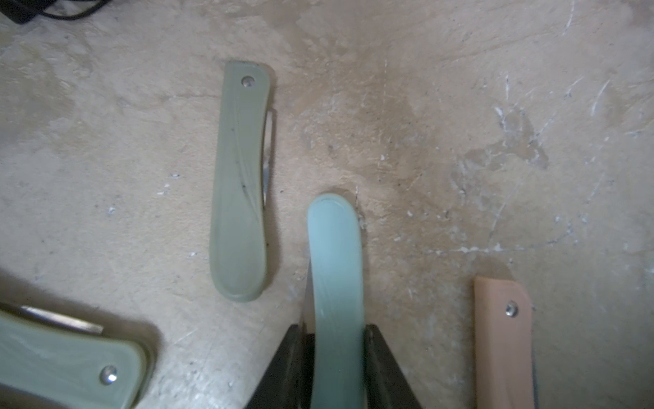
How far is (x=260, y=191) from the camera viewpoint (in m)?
0.10

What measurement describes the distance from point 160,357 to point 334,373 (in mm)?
69

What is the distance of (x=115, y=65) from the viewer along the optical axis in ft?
0.39

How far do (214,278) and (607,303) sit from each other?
0.17 meters

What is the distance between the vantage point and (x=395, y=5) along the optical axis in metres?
0.14

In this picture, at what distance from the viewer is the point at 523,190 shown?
4.62 inches

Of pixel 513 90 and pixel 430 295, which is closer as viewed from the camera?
pixel 430 295

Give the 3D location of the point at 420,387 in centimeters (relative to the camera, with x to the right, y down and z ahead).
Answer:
(3.8, 6.9, 9.8)

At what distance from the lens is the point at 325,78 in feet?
0.41

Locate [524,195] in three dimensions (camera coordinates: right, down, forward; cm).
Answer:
(9.6, -0.4, 11.7)

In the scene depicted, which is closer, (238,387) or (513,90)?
(238,387)

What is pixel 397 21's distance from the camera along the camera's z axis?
0.13 meters

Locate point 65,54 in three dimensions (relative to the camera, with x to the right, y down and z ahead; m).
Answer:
(-0.127, -0.068, 0.119)

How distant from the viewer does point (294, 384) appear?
0.08 metres

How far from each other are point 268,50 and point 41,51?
10.9cm

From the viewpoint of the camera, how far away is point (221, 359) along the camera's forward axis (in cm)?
9.7

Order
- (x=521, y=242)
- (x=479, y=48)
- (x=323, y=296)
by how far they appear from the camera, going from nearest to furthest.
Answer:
(x=323, y=296) → (x=521, y=242) → (x=479, y=48)

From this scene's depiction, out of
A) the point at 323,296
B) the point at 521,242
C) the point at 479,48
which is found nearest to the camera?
the point at 323,296

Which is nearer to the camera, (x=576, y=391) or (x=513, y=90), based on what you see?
(x=576, y=391)

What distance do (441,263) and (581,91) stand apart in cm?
12.3

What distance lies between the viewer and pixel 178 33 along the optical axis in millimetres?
125

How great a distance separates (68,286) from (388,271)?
0.13 metres

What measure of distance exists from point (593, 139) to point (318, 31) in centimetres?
15.5
